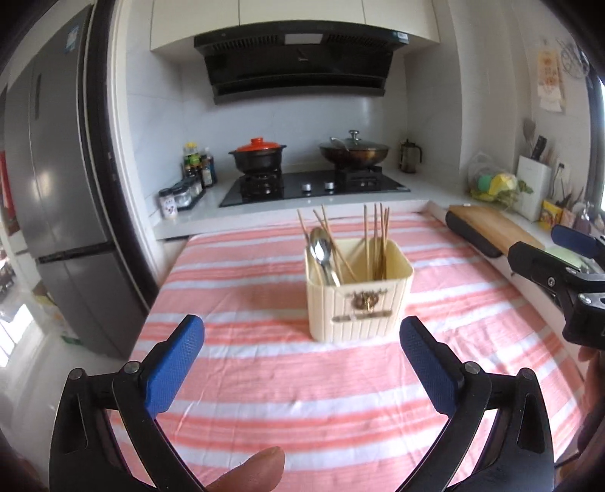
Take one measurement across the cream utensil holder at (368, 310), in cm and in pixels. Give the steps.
Actual size ≈ 17.1 cm
Opposite edges: (357, 239), (363, 339)
Apparent size = √((363 - 357)² + (339 - 239)²) = 100 px
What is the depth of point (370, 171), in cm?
92.2
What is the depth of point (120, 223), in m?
0.61
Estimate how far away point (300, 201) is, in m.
0.78
